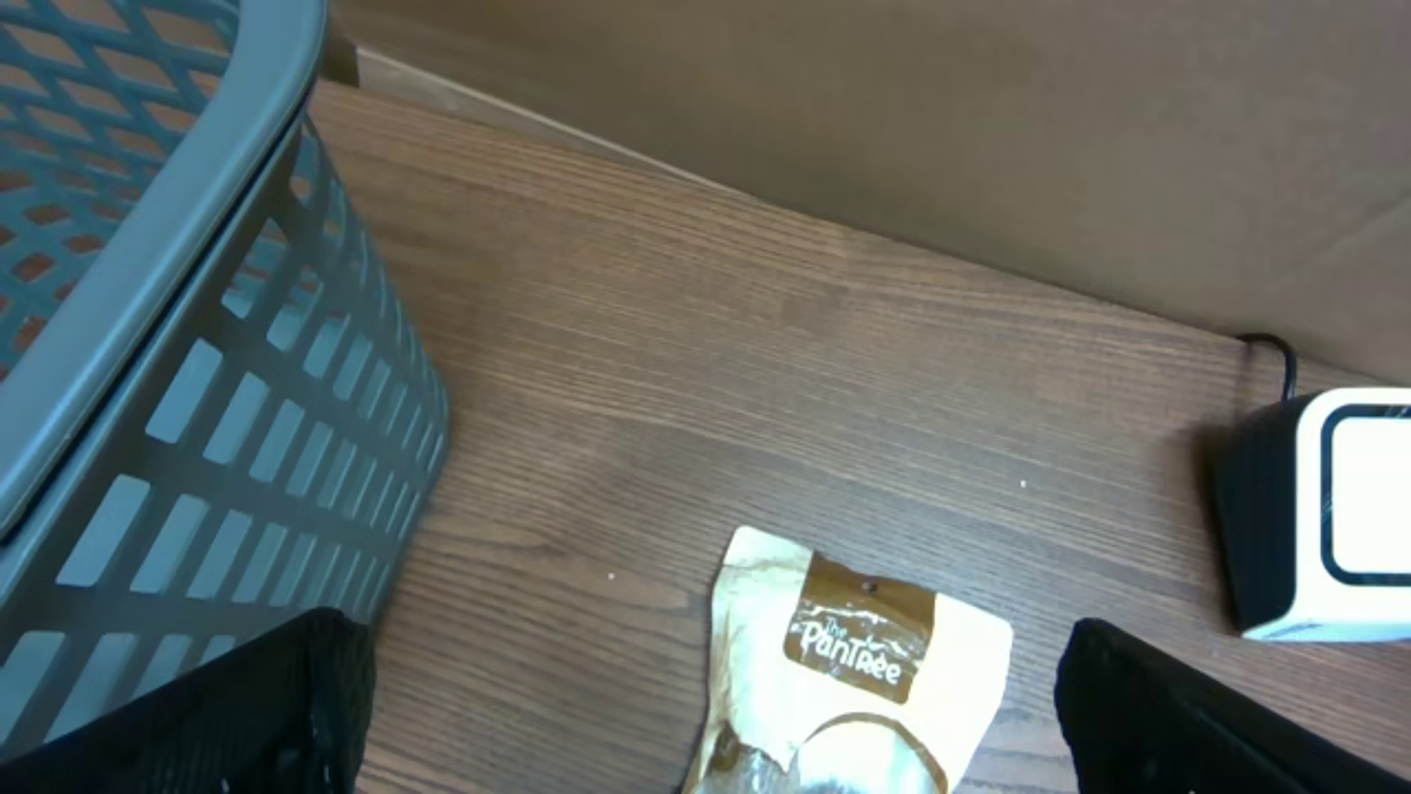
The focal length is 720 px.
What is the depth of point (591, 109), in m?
0.49
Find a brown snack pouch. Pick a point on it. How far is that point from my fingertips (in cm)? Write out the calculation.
Where the fingertips would meet: pixel (700, 652), depth: about 9.5 cm
Brown snack pouch: pixel (860, 662), depth: about 35.7 cm
Forward = object depth - fingertip depth = 35.7 - 9.5 = 26.2 cm
Right of the fingertips: about 7.7 cm
Down from the fingertips: about 9.8 cm
Distance = sqrt(forward^2 + right^2 + down^2) = sqrt(26.2^2 + 7.7^2 + 9.8^2) = 29.0 cm
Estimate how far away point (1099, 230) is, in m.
0.41
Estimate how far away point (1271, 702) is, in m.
0.37
